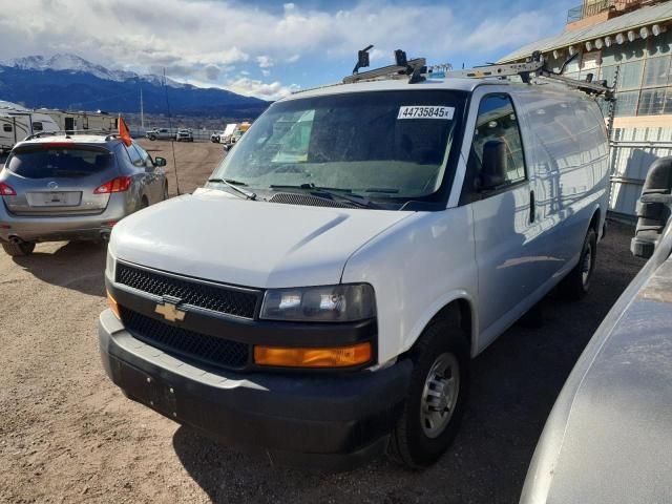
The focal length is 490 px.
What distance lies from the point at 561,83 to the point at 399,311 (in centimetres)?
408

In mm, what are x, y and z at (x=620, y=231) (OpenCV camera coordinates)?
(5447, -393, 9352)

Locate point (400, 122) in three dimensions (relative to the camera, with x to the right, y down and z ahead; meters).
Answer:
(0.40, -0.81, 3.05)

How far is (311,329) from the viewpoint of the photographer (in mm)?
2070

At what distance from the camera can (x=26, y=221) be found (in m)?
6.44

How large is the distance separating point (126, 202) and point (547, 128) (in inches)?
216

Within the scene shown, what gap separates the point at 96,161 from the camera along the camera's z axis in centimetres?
682

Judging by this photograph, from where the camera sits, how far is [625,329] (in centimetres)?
141

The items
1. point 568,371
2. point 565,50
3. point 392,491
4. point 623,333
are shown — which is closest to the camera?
point 623,333

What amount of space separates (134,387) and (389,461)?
4.72 ft

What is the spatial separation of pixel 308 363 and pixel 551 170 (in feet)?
9.60

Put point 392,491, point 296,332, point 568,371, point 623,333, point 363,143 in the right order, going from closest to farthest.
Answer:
1. point 623,333
2. point 296,332
3. point 392,491
4. point 363,143
5. point 568,371

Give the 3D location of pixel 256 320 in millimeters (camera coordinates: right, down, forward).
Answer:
(-344, 299, 2117)

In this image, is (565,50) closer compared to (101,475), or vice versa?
(101,475)

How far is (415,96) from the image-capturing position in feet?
10.3

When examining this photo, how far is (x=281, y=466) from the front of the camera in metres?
2.19

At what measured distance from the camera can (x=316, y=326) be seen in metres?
2.08

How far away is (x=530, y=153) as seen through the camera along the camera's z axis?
12.0 ft

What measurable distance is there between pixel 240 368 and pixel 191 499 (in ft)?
2.88

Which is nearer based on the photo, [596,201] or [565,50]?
[596,201]

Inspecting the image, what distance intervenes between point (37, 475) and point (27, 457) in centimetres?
21

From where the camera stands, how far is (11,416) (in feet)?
10.7
